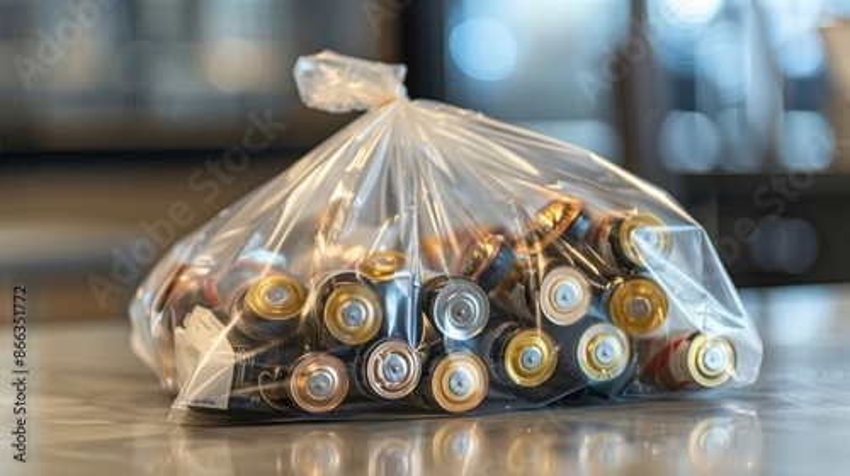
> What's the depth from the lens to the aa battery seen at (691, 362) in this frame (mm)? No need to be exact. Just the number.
453
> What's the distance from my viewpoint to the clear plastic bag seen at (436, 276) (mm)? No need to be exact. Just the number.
442
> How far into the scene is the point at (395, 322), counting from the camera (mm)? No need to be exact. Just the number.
426
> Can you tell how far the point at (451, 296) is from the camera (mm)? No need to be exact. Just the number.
432
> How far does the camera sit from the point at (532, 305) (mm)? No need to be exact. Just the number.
437
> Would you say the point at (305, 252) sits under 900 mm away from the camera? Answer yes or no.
Yes
